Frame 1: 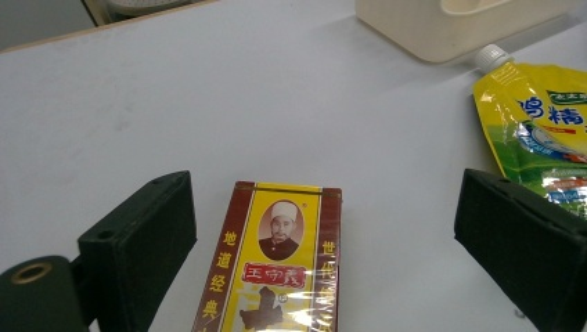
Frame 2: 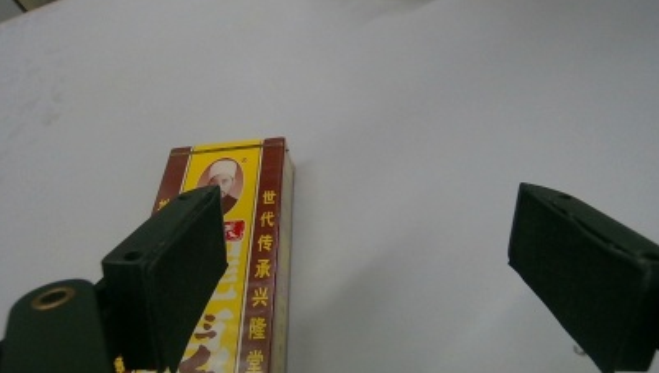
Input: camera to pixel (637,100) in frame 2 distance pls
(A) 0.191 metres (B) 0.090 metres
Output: A
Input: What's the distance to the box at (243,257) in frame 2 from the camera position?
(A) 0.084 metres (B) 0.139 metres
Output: B
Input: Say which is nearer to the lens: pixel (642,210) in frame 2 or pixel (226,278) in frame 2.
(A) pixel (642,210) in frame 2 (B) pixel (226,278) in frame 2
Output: B
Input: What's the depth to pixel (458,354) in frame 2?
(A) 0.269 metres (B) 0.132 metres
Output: B
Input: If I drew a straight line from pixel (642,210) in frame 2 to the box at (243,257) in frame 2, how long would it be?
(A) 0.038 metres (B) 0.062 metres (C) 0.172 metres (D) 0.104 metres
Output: C
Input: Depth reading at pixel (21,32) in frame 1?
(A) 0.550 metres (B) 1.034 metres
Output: B
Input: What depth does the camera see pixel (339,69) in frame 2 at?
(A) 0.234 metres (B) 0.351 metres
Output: A
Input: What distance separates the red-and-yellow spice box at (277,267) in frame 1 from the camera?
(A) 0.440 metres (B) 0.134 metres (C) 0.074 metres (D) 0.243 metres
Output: B
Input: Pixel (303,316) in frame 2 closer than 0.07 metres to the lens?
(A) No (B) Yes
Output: A
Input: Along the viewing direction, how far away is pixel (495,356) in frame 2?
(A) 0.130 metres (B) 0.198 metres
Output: A
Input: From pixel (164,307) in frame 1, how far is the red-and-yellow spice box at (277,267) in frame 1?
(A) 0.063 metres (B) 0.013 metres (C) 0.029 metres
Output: A
